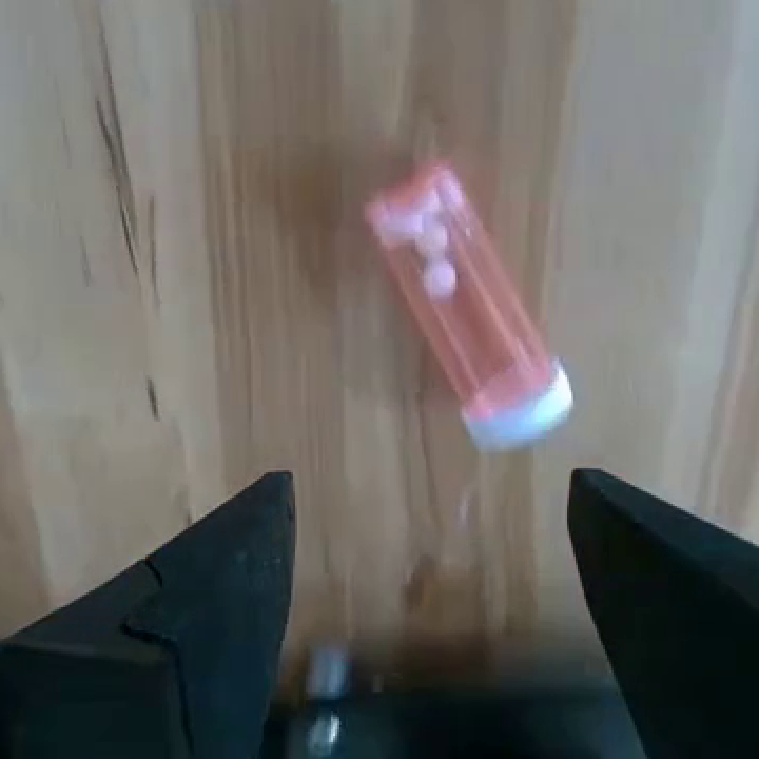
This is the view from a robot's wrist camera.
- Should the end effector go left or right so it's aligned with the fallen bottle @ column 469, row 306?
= right
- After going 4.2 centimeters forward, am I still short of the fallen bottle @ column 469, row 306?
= Yes.
